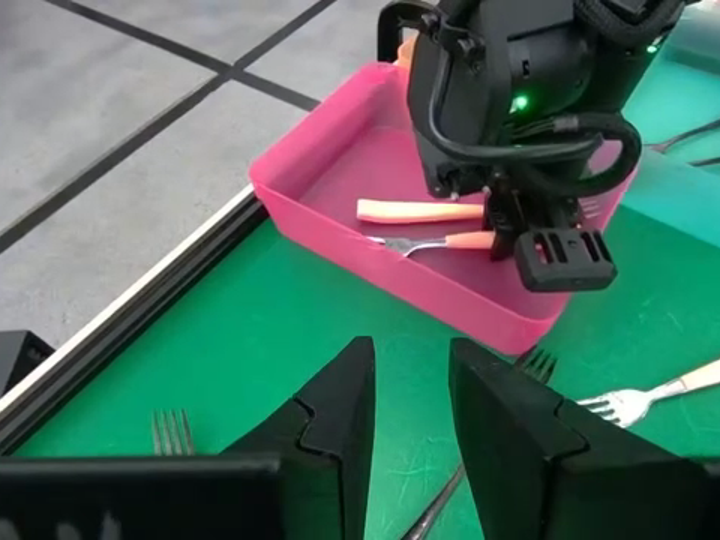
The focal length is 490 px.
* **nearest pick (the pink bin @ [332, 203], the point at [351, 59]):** the pink bin @ [332, 203]
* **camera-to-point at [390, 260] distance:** 33.8 cm
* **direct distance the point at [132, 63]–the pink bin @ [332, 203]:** 214.8 cm
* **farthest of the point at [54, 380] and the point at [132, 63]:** the point at [132, 63]
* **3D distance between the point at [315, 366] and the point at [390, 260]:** 9.6 cm
